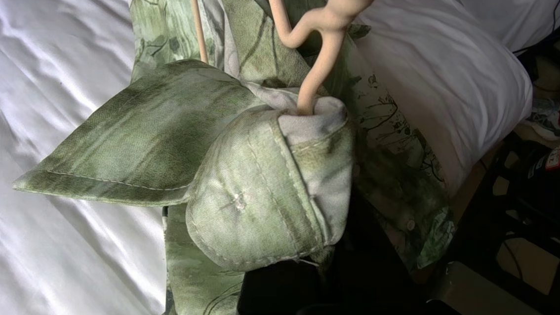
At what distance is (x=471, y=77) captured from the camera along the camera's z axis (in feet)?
1.494

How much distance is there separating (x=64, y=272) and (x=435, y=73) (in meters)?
0.480

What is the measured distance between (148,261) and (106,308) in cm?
4.9

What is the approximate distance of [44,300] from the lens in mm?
257

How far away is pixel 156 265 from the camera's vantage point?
0.285m

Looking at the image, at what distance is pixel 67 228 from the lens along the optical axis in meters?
0.281

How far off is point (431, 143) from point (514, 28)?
2.567 ft

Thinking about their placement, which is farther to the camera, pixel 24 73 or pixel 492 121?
pixel 492 121

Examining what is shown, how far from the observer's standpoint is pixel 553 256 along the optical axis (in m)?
0.364

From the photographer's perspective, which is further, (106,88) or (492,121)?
(492,121)

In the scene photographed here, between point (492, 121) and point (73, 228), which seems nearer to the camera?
point (73, 228)

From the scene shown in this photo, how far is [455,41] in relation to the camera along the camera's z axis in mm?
468

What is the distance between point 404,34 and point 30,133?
45.6 centimetres

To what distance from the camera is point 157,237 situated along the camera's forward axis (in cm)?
29.5

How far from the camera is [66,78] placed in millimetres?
336

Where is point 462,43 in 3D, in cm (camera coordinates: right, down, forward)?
(26.6, -16.6, 47.1)

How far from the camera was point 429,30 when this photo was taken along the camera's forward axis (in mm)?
459

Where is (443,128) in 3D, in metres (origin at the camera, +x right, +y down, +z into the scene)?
(0.212, -0.038, 0.417)

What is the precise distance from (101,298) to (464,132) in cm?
46.3

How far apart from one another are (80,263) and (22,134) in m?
0.144

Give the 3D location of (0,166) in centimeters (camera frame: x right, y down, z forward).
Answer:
(-26.2, 0.9, 29.1)
